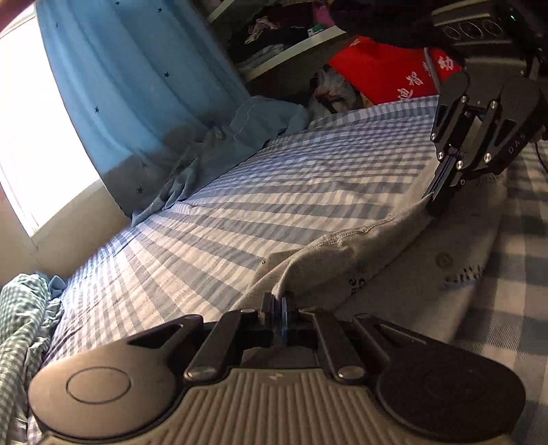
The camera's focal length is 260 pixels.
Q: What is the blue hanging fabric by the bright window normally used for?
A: Blocking light and giving privacy
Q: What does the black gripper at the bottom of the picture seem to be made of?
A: It seems to be made of black plastic.
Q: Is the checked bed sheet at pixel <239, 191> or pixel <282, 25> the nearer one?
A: the checked bed sheet at pixel <239, 191>
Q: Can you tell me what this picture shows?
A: Two black robot grippers are holding a beige piece of fabric over a bed with a checked sheet, with a blue curtain and shelves in the background.
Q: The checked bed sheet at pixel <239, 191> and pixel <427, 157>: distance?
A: 17.3 inches
